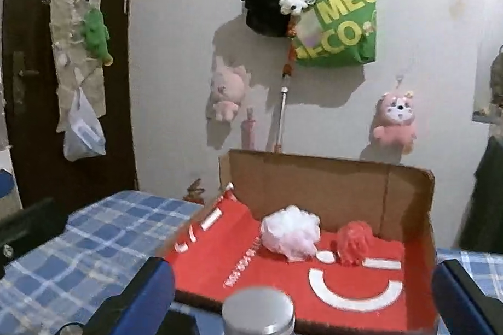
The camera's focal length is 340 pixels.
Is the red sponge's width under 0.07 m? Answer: yes
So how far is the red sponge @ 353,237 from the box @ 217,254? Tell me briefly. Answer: About 0.211 m apart.
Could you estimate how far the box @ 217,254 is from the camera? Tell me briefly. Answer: About 0.498 m.
